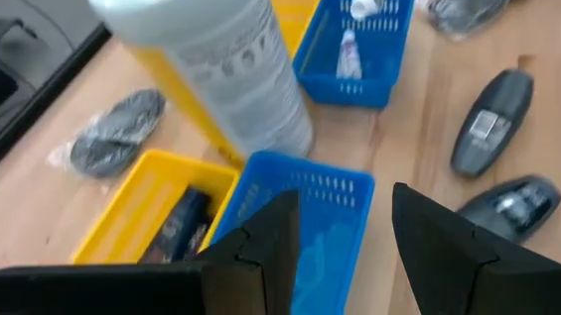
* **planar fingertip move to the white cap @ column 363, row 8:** right 1.4 inches / up 2.7 inches
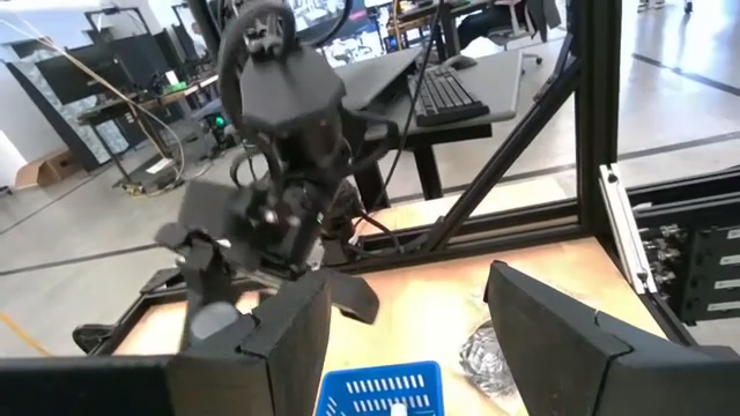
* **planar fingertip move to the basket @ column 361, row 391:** left 0.9 inches / down 9.0 inches
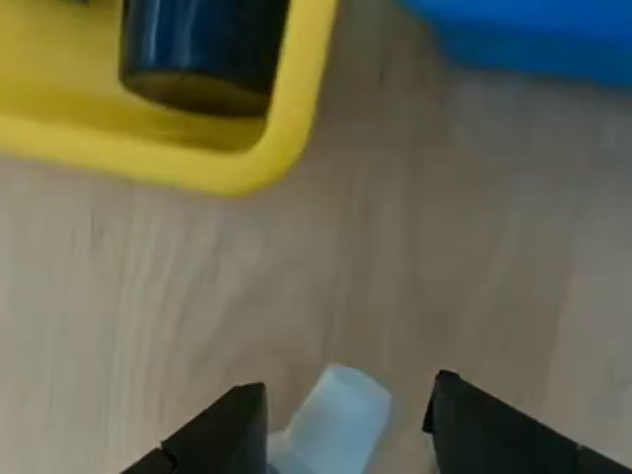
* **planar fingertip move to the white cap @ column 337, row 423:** left 0.1 inches / down 0.3 inches
